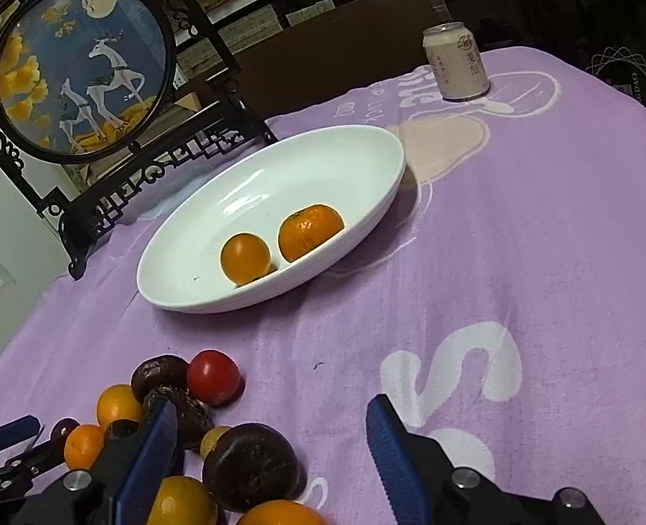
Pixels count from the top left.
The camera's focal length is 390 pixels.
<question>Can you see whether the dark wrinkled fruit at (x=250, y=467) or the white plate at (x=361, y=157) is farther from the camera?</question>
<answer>white plate</answer>
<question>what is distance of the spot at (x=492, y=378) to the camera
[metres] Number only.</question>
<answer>0.148</answer>
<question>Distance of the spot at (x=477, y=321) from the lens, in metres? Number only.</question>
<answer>0.178</answer>
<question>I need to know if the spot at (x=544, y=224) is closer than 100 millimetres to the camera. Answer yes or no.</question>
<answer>No</answer>
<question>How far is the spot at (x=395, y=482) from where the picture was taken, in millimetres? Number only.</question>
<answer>87</answer>
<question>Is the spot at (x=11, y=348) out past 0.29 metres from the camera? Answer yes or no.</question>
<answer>Yes</answer>
